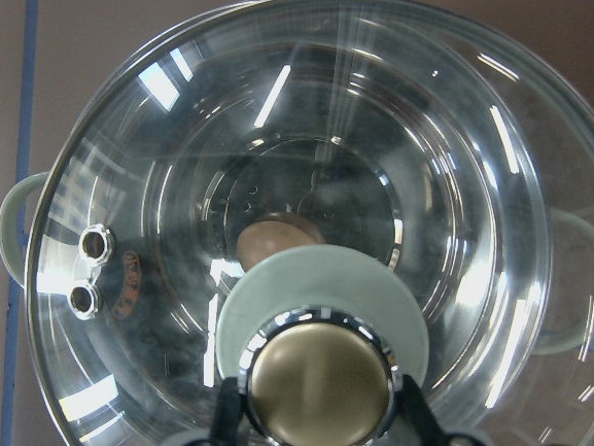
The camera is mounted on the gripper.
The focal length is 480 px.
Question: What two moves in the plane perpendicular to the gripper's axis would put the TCP in line with the lid at 165,161?
Answer: Left by 75 mm, up by 85 mm

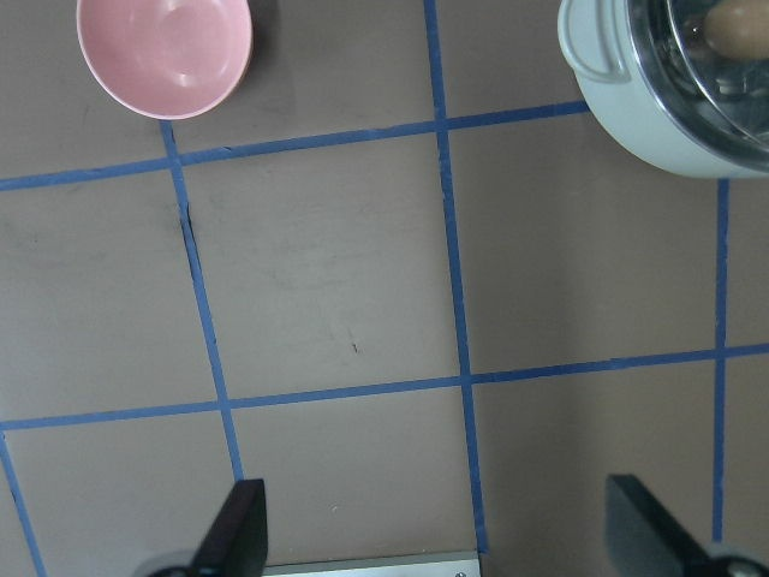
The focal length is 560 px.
Question: What two moves in the plane perpendicular to the gripper's axis would put the TCP in line with the egg?
Answer: Right by 236 mm, up by 222 mm

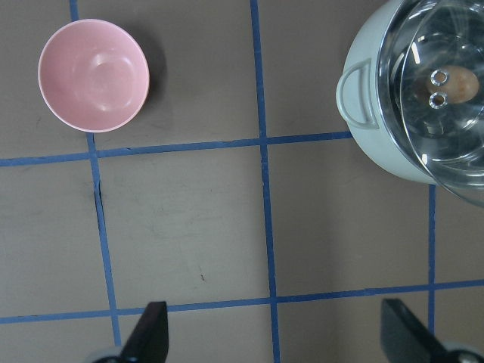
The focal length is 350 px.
Question: What two moves in the plane perpendicular to the gripper's axis would put the TCP in line with the lid?
Answer: Right by 231 mm, up by 139 mm

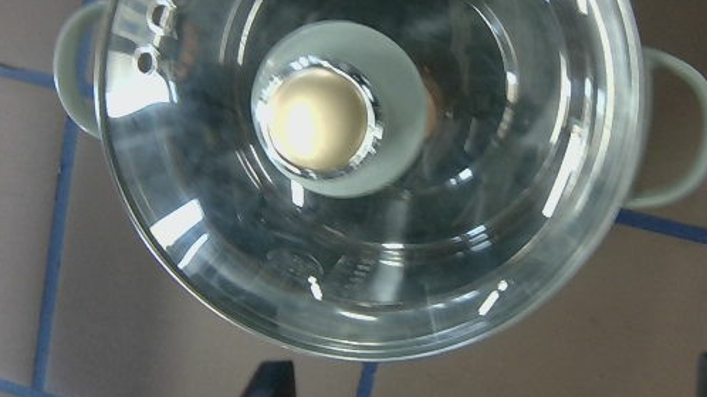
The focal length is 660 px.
Question: What two moves in the plane perpendicular to the gripper's axis would put the TCP in line with the lid?
Answer: Left by 38 mm, up by 69 mm

